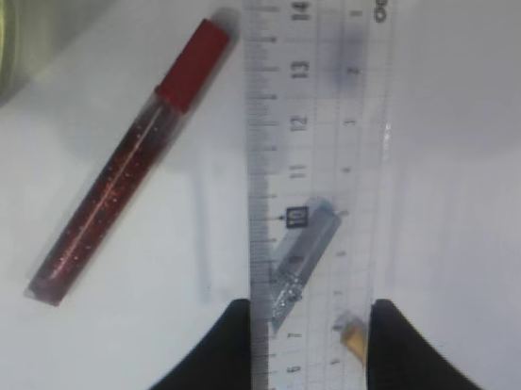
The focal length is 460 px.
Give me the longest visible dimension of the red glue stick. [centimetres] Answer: 12.8 centimeters
